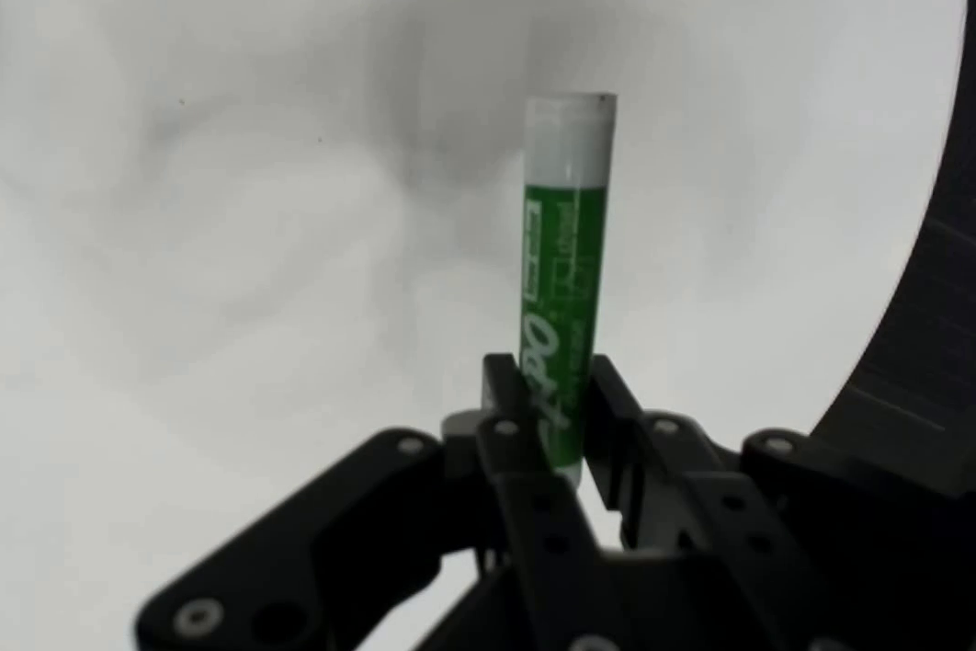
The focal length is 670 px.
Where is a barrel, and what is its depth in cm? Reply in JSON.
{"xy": [565, 268], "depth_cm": 14.9}
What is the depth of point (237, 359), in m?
0.302
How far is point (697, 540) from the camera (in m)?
0.094
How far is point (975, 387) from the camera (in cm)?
107.9
